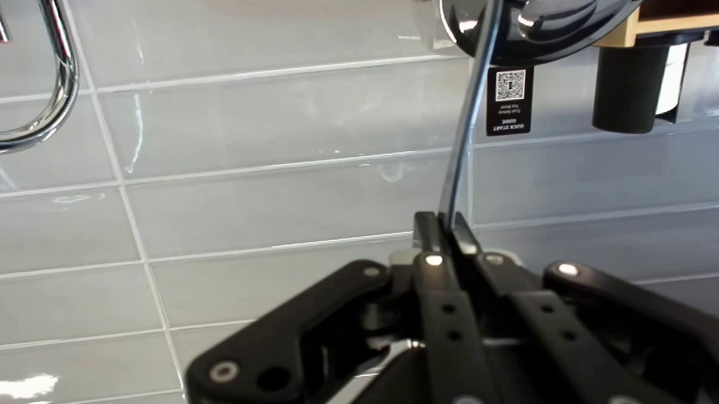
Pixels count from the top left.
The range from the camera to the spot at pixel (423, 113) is 49 cm.
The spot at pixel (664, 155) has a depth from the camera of 52 cm.
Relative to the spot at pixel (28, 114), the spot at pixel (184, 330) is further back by 11 cm.
